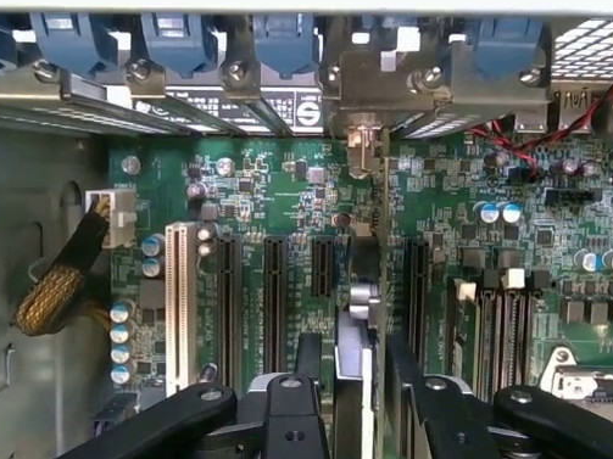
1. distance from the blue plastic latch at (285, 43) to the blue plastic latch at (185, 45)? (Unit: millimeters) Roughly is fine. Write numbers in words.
Eighteen millimetres.
